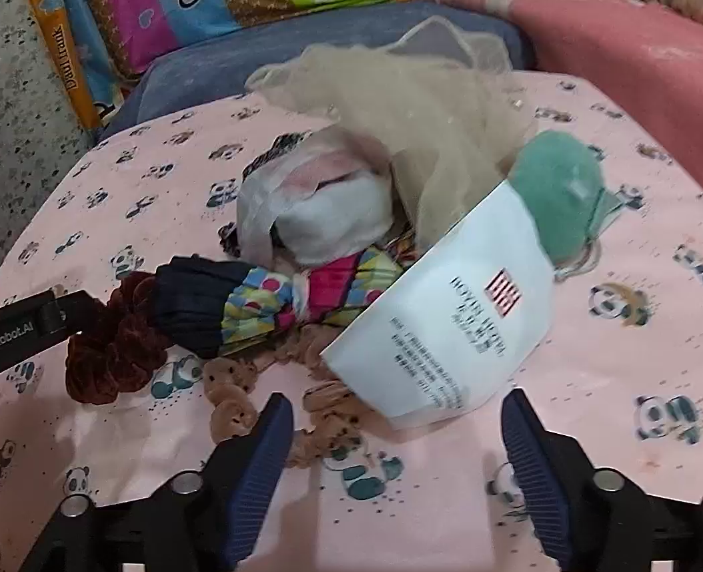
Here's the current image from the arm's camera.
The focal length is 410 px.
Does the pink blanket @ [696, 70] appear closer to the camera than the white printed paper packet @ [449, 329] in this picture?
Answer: No
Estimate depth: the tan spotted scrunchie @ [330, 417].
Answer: 15.6 cm
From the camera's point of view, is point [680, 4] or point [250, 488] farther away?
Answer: Point [680, 4]
